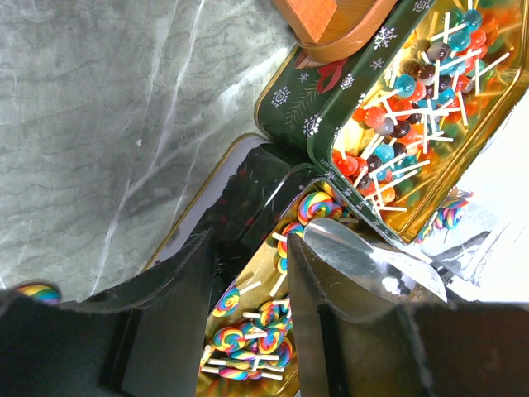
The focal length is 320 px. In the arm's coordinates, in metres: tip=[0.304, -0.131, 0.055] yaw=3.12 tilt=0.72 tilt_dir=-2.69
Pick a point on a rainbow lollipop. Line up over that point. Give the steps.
Rainbow lollipop: pixel (318, 204)
Where the gripper would land: (249, 238)
Error right in the image ≈ 0.075 m
Error up in the image ≈ -0.026 m, ignoring height (the point only appears above the landing spot because of the viewpoint)
Image right, in the arm's axes = (cos(yaw), sin(yaw)) = (cos(3.12), sin(3.12)) = (-1.000, 0.022)
Image up, in the arm's axes = (-sin(yaw), cos(yaw)) = (-0.022, -1.000)
Move = error right × image right + error up × image up = 0.075 × (-1.000, 0.022) + (-0.026) × (-0.022, -1.000) = (-0.074, 0.028) m
New position = tip + move = (0.304, -0.131) + (-0.074, 0.028) = (0.230, -0.103) m
Length of the move = √((-0.074)² + 0.028²) = 0.079 m
Lined up before moving (within 0.02 m)? 0.079 ≥ 0.02, so no
